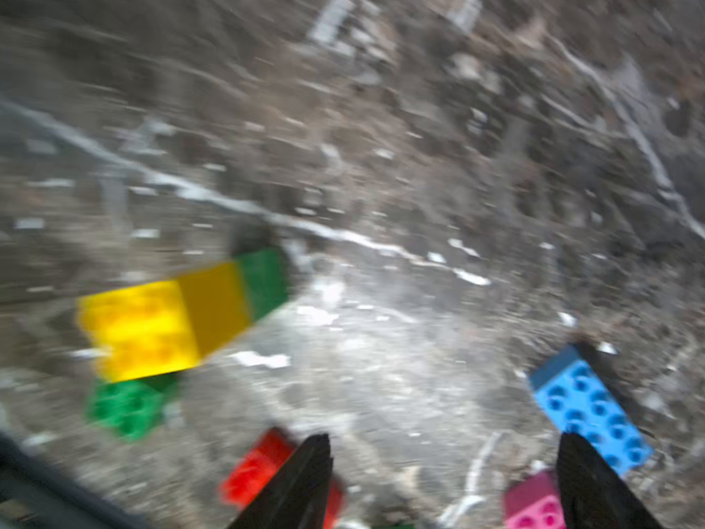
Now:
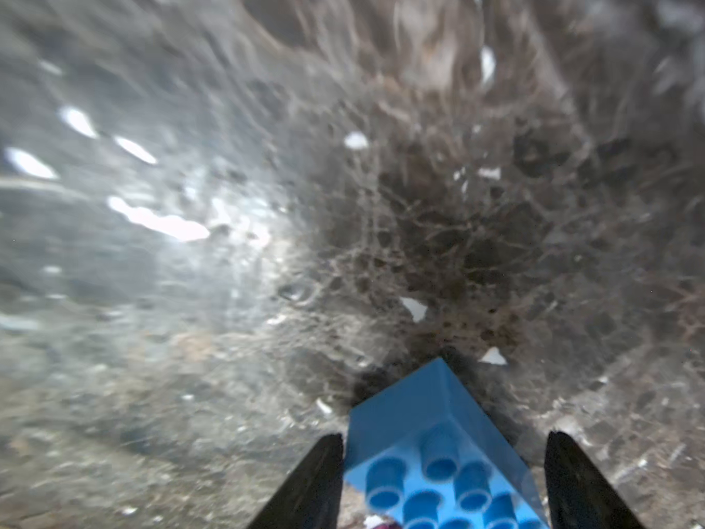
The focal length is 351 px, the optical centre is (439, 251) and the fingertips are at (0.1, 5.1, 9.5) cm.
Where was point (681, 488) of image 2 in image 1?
out of view
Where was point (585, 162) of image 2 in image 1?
[640, 250]
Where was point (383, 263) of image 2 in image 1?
[554, 295]
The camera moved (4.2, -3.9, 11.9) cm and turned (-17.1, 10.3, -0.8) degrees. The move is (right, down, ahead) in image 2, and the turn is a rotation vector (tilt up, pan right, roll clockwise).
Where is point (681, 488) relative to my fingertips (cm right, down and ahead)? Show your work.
Match in image 1: out of view, so can't triangulate
Estimated depth ≈ 14.4 cm
Right of the camera ≈ 10.0 cm
Down from the camera ≈ 9.1 cm
Offset = (right, down, depth) − fingertips = (10.0, 9.1, 14.4) − (0.1, 5.1, 9.5) = (9.9, 4.0, 4.9) cm
Would the fingertips close on that exact spot? no
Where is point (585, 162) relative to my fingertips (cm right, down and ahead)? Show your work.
Match in image 1: (640, 250)
Lens distortion: small, but non-square pixels can throw off triangulation
Estimated depth ≈ 8.0 cm
Right of the camera = (x − centre x) × depth / focal length = (585 − 439) × 8.0 / 351 = 3.3 cm
Down from the camera = (y − centre y) × depth / focal length = (162 − 251) × 8.0 / 351 = -2.0 cm
Offset = (right, down, depth) − fingertips = (3.3, -2.0, 8.0) − (0.1, 5.1, 9.5) = (3.2, -7.1, -1.5) cm
Would the fingertips close on that exact spot? no
